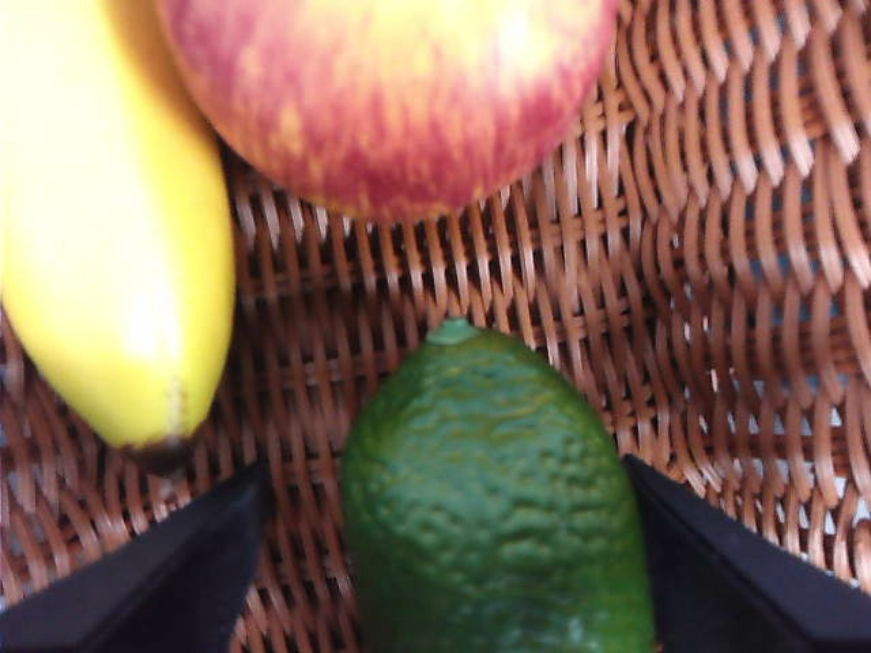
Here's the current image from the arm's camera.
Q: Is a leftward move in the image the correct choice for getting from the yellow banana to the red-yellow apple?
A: no
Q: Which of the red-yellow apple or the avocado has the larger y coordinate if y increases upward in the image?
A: the red-yellow apple
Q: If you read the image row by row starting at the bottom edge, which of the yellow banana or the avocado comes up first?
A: the avocado
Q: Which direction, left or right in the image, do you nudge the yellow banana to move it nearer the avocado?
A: right
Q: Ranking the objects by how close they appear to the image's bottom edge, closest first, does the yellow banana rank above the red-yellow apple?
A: yes
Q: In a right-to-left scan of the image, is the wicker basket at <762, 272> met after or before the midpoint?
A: before
